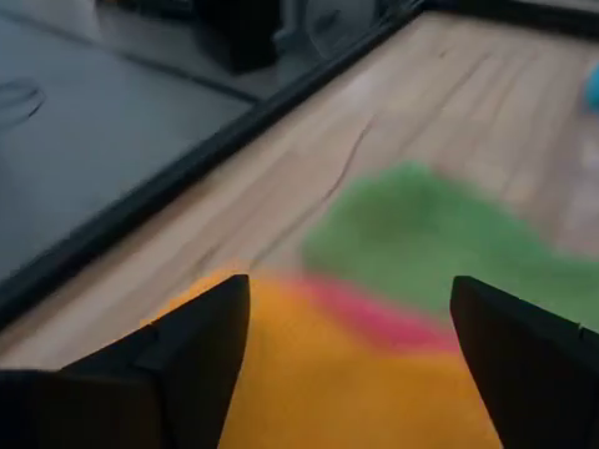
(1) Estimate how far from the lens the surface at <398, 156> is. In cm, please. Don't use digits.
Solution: thirty-six centimetres
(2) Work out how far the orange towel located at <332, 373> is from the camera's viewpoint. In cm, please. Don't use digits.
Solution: twenty-two centimetres
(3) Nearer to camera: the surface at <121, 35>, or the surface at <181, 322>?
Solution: the surface at <181, 322>
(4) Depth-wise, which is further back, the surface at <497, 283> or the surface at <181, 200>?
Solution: the surface at <181, 200>
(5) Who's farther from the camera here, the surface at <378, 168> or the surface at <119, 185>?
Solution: the surface at <119, 185>
